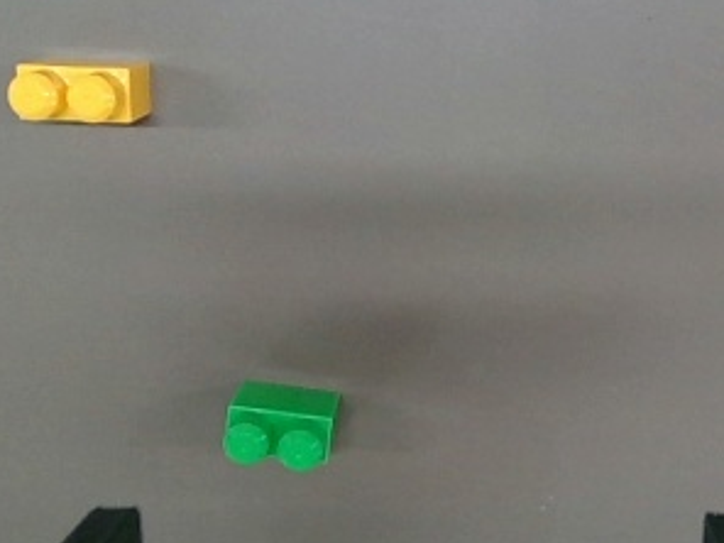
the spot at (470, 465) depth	63.0 cm.
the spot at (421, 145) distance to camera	56.9 cm.
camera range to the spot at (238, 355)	62.0 cm.
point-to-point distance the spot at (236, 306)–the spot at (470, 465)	18.3 cm.
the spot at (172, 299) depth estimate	61.3 cm.
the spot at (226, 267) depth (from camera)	60.3 cm.
